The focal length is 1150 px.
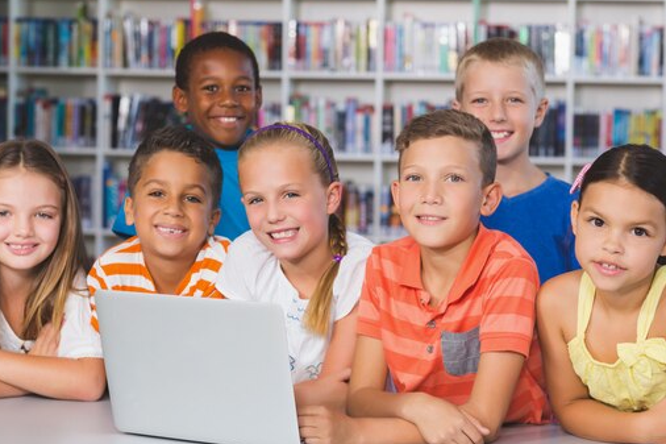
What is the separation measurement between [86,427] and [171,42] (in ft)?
13.2

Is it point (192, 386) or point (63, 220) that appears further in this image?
point (63, 220)

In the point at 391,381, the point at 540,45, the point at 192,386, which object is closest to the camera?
the point at 192,386

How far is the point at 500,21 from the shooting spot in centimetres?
550

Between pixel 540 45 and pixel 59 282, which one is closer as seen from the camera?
pixel 59 282

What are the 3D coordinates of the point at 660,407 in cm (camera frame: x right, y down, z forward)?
(45, 25, 158)

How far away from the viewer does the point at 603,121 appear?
17.6ft

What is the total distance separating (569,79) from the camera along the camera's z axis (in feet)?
17.3

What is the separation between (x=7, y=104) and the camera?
18.2 ft

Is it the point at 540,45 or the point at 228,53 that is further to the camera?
the point at 540,45

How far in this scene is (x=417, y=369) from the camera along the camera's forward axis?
1756 mm

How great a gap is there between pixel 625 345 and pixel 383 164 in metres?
3.94

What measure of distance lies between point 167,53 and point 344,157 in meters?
0.99

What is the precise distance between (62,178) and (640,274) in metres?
1.05

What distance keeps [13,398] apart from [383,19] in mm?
3820

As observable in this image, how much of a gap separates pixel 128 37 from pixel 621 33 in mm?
2328

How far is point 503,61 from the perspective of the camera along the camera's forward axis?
2.46 meters

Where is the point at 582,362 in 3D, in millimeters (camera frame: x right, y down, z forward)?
(356, 201, 1644)

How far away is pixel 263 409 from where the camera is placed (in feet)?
4.91

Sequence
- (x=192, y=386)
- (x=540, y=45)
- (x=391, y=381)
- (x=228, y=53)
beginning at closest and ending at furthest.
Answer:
(x=192, y=386), (x=391, y=381), (x=228, y=53), (x=540, y=45)

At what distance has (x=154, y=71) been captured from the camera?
5.48m

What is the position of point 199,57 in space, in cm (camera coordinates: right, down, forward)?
(-34, -41, 287)

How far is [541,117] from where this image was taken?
8.51ft
